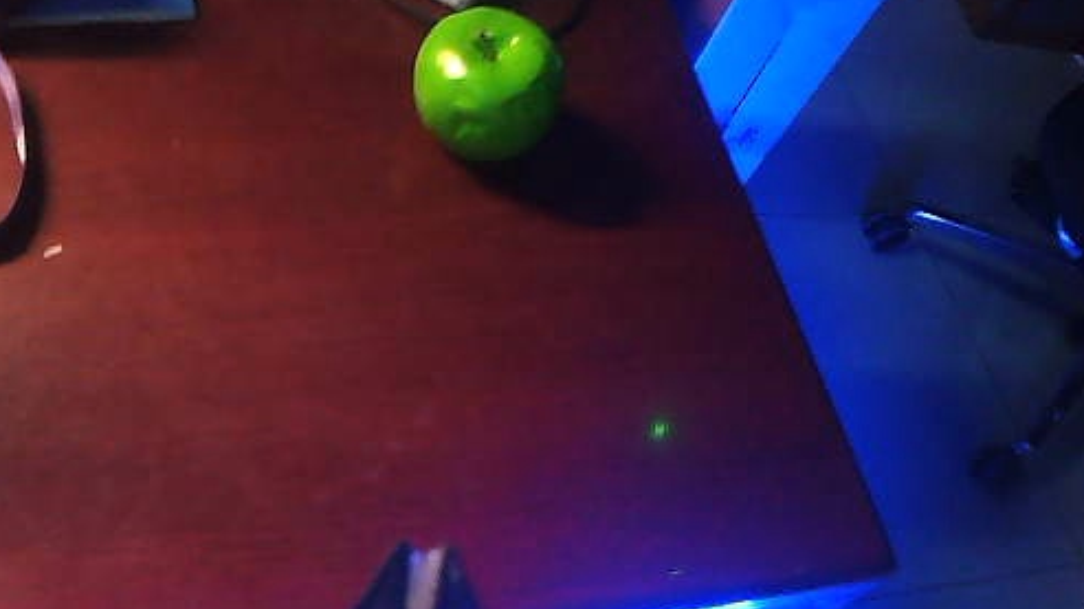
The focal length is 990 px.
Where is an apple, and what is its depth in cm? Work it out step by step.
Position in the image: (489, 71)
Opposite edges: (488, 7), (488, 159)
Apparent span = 159 - 7 = 152 px
Actual span ≈ 8.2 cm
Distance from the camera = focal length · actual span / apparent span = 990 · 8.2 / 152 = 53.4 cm
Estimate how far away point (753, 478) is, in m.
0.486
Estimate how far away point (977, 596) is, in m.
1.368
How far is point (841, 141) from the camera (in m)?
1.864
